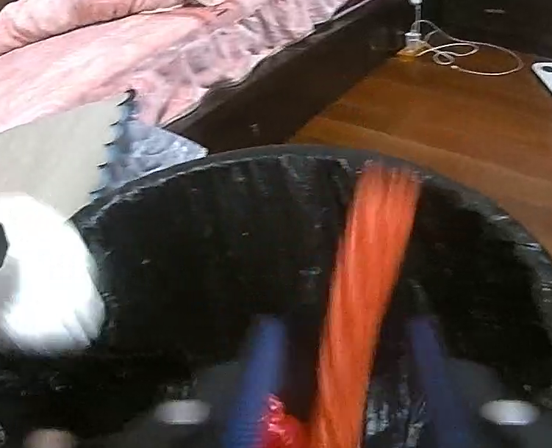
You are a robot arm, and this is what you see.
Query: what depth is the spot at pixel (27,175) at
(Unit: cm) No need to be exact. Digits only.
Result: 44
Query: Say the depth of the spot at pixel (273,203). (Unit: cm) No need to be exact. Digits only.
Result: 33
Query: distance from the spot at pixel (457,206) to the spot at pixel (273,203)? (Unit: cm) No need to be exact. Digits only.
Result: 13
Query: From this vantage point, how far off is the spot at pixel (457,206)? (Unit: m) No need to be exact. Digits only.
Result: 0.25
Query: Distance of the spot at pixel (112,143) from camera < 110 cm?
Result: Yes
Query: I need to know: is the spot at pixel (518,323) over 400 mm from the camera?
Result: No
